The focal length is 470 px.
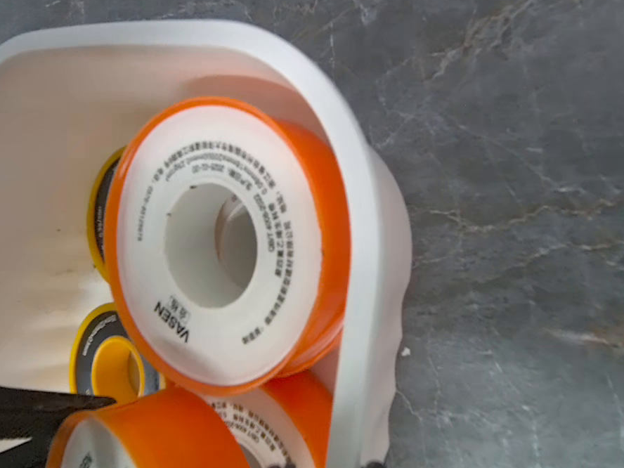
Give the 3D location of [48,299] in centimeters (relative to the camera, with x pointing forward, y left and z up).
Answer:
(19.7, 10.8, -2.5)

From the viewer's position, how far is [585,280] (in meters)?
0.129

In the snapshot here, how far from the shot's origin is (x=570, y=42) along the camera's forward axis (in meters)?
0.131

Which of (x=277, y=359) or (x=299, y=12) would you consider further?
(x=299, y=12)

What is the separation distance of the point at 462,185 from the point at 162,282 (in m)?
0.092

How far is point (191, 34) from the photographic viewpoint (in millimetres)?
114

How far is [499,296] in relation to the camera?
13.9cm

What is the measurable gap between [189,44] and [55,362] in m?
0.150

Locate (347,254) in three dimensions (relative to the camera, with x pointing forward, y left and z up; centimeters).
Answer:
(11.2, -0.8, -0.4)

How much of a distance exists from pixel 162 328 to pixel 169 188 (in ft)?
0.118

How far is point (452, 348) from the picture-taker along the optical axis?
146 mm

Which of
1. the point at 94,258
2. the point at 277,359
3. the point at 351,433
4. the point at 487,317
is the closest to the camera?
the point at 351,433

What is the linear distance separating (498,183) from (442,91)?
0.033 metres

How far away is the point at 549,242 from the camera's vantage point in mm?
133

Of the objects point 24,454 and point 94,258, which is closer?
point 24,454

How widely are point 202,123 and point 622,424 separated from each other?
133 millimetres

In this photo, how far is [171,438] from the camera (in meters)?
0.119

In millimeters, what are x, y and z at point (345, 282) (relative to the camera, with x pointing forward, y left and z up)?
(113, -8, -11)

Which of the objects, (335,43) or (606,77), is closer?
(606,77)

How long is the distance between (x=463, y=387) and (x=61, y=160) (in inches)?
6.25

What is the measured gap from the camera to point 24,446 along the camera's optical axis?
5.72 inches

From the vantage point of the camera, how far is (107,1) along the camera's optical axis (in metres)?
0.222

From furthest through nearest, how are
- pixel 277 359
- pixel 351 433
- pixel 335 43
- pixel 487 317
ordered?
1. pixel 335 43
2. pixel 487 317
3. pixel 277 359
4. pixel 351 433
